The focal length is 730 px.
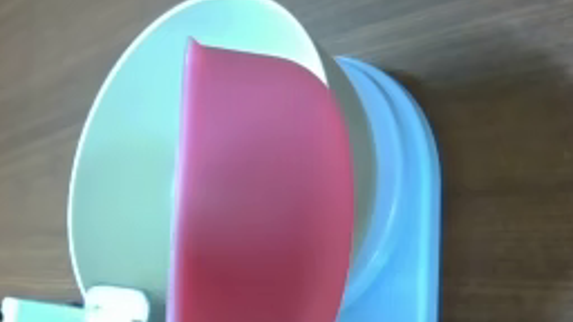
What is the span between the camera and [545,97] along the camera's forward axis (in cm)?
33.6

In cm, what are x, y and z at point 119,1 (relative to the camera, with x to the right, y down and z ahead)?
(-13.4, -12.7, 57.6)

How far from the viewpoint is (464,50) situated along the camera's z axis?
1.206ft

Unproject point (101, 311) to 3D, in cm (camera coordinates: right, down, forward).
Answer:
(-6.7, 5.4, 25.3)

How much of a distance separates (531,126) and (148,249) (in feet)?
0.649

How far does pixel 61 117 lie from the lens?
1.950ft

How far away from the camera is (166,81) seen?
0.379 meters

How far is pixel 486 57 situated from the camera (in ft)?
1.177

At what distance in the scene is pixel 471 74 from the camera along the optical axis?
0.362 metres

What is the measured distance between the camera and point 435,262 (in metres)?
0.334

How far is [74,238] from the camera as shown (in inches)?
14.40

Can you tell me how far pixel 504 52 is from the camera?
1.160 feet

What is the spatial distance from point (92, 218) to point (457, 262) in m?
0.184

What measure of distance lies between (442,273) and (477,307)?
2.3cm

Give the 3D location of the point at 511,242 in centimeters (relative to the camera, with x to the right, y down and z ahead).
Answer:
(9.7, 3.6, 33.0)
